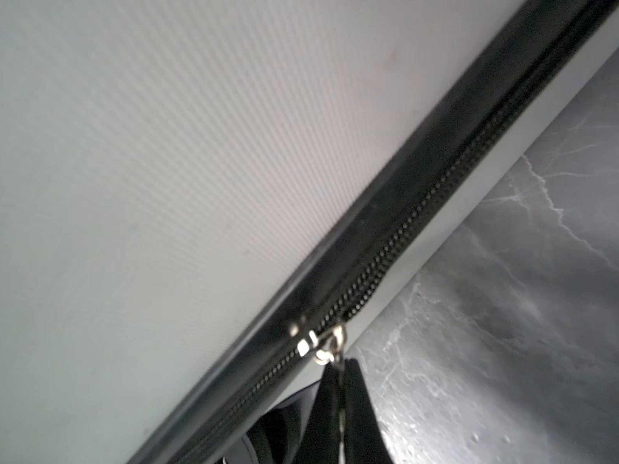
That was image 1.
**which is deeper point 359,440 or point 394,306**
point 394,306

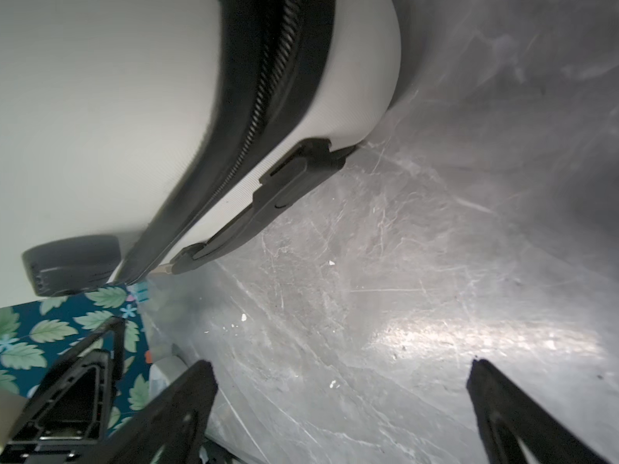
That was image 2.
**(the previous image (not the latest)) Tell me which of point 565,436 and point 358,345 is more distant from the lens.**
point 358,345

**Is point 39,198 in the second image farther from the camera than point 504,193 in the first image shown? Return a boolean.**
false

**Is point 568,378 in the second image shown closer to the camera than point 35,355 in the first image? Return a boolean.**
false

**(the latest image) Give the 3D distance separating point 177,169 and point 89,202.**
3cm

